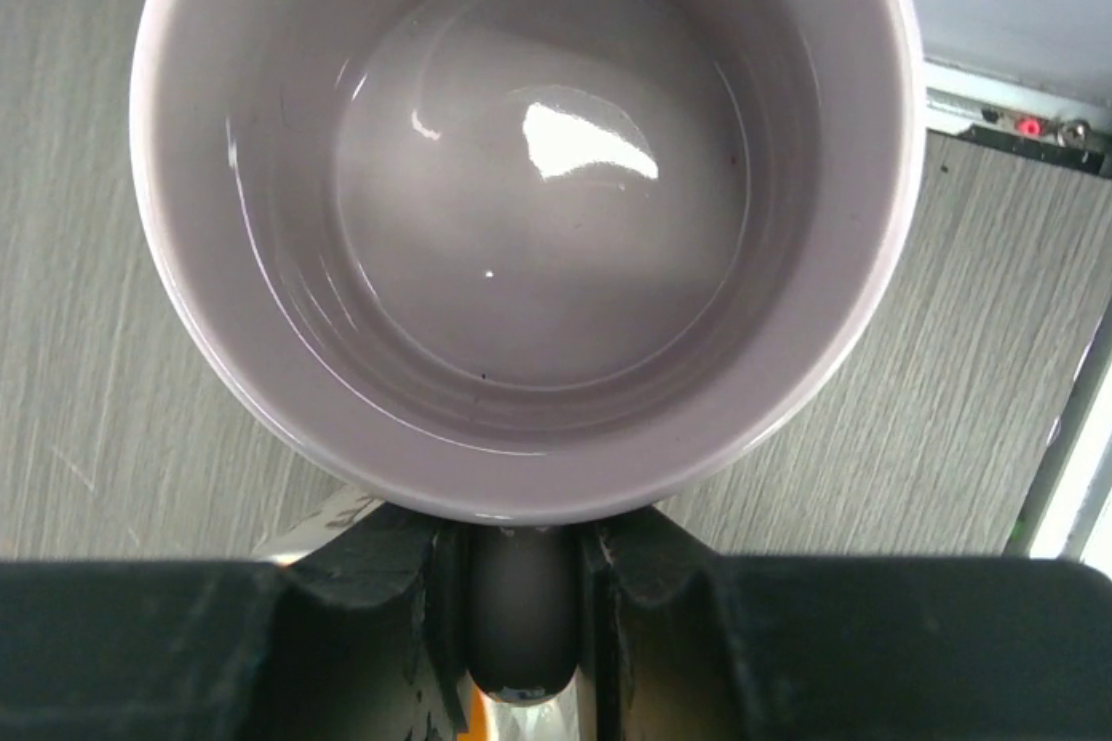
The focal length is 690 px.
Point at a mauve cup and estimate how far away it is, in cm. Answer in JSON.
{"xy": [529, 194], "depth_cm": 14.0}
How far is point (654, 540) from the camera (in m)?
0.09
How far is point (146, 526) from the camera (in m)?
0.31
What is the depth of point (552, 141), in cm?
13.9
